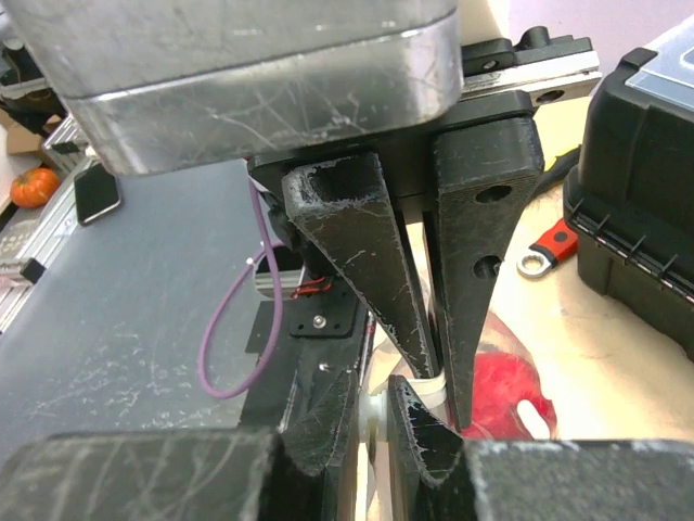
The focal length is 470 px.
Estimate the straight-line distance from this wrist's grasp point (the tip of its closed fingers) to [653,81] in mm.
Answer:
280

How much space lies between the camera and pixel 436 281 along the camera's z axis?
13.9 cm

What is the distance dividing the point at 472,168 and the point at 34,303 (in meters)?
0.743

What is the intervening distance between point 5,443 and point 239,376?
0.272m

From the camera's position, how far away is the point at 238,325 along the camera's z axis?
537 mm

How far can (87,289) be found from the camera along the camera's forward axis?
662 mm

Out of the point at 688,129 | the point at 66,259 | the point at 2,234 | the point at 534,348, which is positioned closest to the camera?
the point at 688,129

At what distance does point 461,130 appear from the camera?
98 mm

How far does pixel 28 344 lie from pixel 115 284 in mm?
126

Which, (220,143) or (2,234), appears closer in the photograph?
(220,143)

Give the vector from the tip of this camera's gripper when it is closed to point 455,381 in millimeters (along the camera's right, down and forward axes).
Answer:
(28, 3, 11)

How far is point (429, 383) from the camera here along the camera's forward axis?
159 millimetres

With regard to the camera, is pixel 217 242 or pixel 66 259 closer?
pixel 217 242

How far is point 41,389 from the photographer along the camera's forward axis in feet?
1.858

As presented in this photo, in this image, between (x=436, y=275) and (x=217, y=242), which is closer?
(x=436, y=275)

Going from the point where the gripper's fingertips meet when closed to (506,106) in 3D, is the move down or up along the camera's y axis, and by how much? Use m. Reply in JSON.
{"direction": "up", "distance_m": 0.069}

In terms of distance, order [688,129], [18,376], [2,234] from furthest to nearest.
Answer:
[2,234] → [18,376] → [688,129]

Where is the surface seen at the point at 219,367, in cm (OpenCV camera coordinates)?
(-13.4, 11.3, 50.6)

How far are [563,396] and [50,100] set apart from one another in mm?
1744

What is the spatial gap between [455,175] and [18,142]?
10.577ft

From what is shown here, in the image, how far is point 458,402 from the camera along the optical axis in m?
0.162

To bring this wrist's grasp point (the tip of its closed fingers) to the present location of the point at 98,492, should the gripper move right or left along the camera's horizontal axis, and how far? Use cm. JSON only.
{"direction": "left", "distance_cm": 2.5}

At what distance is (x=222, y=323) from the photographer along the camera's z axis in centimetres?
54.4

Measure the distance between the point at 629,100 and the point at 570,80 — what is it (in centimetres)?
23.1

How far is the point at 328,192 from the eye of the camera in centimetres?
10.0

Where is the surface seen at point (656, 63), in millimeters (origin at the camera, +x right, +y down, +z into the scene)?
(204, -130, 295)

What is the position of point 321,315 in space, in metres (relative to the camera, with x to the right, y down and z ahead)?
(-0.026, 0.059, 0.507)
